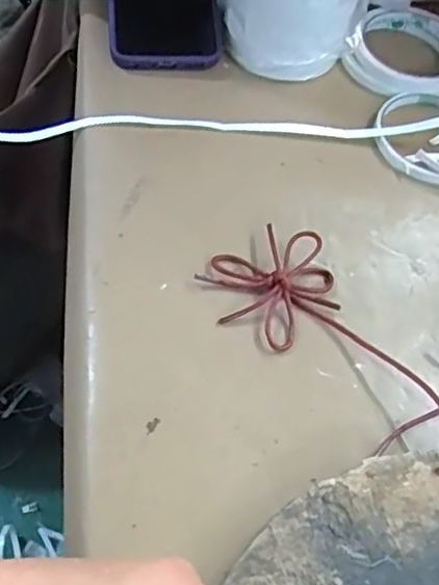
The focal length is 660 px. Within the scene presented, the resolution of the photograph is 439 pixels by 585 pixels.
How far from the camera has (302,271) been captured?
0.387 m

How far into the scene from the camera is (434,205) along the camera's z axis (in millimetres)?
431

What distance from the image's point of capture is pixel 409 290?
0.394 metres

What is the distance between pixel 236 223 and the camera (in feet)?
1.304

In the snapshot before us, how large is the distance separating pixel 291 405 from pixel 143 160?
18.1 centimetres

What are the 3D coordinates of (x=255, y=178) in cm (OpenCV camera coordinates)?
(2.2, -7.1, 41.9)

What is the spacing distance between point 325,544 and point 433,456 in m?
0.071

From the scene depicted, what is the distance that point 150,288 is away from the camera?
37.2 cm

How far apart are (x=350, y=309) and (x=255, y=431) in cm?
9.3

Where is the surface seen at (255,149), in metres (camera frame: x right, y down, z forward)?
(0.023, -0.093, 0.434)

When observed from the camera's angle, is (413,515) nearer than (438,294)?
Yes

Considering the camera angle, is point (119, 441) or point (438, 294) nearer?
point (119, 441)

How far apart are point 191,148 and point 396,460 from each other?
0.757ft

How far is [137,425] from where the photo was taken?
1.078ft

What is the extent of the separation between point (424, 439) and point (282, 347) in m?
0.087

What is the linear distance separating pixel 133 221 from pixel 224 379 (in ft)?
0.369

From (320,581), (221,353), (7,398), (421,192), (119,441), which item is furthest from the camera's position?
(7,398)

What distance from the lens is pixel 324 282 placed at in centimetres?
38.8

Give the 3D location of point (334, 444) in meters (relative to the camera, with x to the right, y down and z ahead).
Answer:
(0.058, 0.077, 0.335)

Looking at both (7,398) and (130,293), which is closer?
(130,293)

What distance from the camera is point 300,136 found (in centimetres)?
44.6

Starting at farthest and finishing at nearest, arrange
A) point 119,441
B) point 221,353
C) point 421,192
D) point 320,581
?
point 421,192
point 221,353
point 119,441
point 320,581

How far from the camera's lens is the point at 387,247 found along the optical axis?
40.7cm
